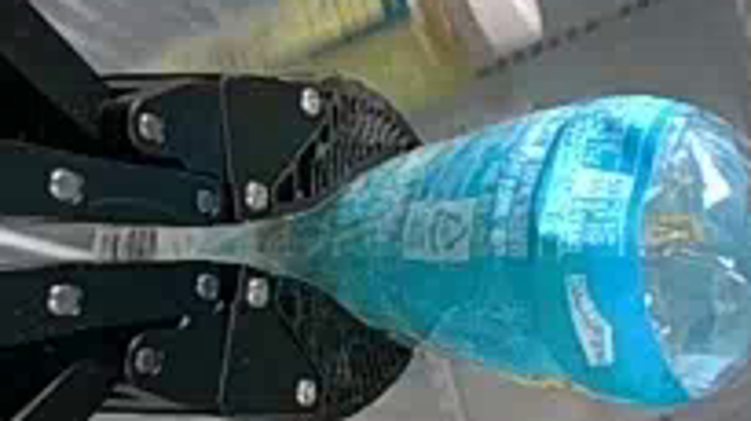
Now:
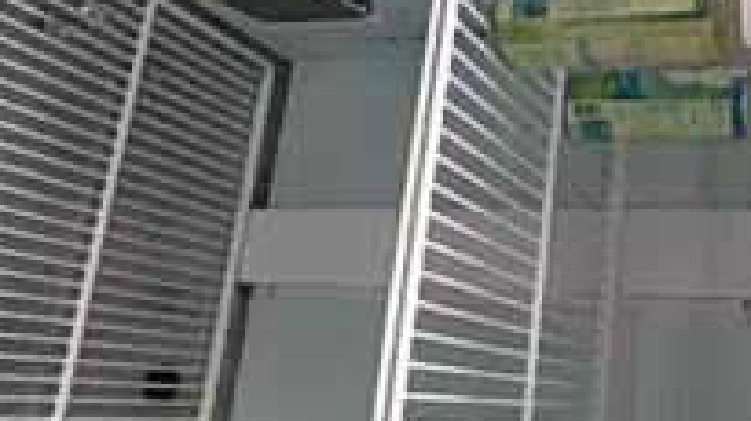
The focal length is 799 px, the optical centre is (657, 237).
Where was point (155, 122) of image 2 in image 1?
out of view
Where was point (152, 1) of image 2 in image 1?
out of view
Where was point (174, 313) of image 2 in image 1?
out of view
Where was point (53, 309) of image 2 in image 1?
out of view
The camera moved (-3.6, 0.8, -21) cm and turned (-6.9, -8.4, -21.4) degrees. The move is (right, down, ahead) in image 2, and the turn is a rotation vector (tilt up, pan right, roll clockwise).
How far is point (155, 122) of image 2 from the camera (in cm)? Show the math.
Same point in image 1: out of view, so can't triangulate
Depth by eye ≈ 79.7 cm
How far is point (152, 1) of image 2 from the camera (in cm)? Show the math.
Same point in image 1: out of view, so can't triangulate
Depth by eye ≈ 78.4 cm
